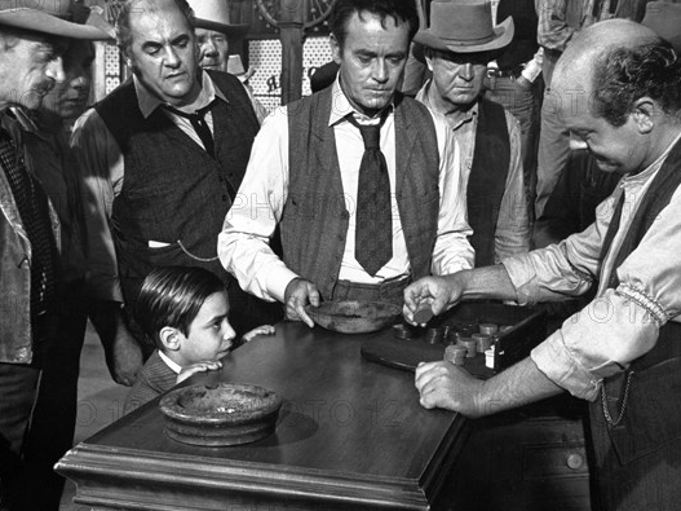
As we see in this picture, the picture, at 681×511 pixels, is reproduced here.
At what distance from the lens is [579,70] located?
212 centimetres

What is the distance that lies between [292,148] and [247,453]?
165cm

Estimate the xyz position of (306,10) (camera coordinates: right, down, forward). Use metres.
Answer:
(-0.34, -2.49, 8.75)

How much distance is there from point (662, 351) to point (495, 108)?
2289mm

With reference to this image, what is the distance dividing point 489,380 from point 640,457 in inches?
17.1

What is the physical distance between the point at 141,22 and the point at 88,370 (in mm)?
3887

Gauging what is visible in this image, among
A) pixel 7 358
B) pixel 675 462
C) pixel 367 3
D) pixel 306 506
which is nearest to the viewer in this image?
pixel 306 506

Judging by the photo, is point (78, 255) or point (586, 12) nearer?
point (78, 255)

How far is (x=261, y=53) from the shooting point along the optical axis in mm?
9196

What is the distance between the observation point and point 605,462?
2.23 metres

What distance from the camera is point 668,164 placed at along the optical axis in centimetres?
208

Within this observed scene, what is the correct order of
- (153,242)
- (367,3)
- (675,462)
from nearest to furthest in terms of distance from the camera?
(675,462)
(367,3)
(153,242)

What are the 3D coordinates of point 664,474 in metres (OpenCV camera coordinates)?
(0.80, 0.54, 2.10)

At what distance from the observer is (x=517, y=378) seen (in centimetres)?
206

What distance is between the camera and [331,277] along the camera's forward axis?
3.17m

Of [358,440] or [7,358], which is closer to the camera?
[358,440]

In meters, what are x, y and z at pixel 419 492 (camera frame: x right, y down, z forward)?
(0.15, 0.45, 1.62)

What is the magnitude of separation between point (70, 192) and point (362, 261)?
1.12m

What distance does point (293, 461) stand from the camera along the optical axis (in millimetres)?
1728

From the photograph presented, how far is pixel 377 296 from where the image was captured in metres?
3.16

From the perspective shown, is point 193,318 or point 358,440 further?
point 193,318

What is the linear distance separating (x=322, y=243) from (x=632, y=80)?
1407 mm

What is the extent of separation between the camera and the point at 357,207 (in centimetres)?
320
